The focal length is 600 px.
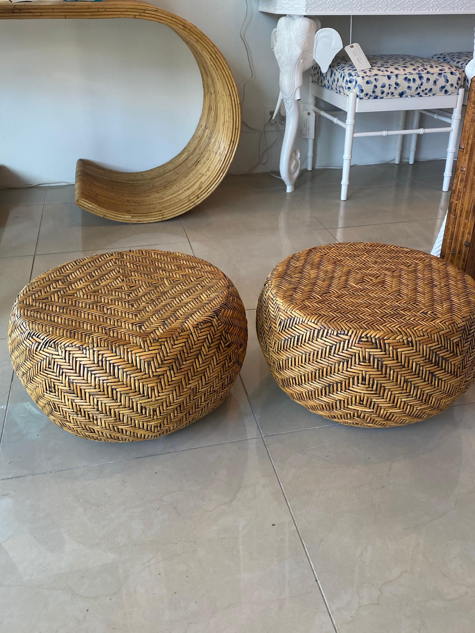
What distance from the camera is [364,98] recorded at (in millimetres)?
2462

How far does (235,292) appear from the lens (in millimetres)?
1394

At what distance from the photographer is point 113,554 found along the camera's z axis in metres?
1.10

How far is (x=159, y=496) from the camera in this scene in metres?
1.21

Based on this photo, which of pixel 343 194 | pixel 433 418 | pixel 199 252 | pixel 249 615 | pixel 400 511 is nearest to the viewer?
pixel 249 615

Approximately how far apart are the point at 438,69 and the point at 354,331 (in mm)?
1841

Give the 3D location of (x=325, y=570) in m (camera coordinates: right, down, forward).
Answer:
(0.16, 0.44, 1.06)

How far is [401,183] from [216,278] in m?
1.83

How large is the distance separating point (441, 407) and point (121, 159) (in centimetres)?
217

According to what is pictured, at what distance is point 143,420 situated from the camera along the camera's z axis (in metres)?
1.22

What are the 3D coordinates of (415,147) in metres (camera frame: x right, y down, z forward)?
(0.95, -0.91, 3.16)

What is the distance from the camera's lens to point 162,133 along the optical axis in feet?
9.58

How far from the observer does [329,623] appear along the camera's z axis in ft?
3.20

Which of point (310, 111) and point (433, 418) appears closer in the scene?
point (433, 418)

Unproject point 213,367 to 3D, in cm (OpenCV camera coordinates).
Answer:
(-5, 11, 126)

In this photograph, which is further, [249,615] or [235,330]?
[235,330]

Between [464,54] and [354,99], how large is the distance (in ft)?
2.71

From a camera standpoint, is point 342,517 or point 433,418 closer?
point 342,517

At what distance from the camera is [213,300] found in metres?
1.31

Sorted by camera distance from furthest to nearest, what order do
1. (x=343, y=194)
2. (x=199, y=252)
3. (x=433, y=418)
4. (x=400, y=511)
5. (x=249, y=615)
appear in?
(x=343, y=194), (x=199, y=252), (x=433, y=418), (x=400, y=511), (x=249, y=615)

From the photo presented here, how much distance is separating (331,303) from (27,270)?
4.16 feet

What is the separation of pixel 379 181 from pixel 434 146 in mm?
545

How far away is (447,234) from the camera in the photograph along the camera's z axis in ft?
5.35
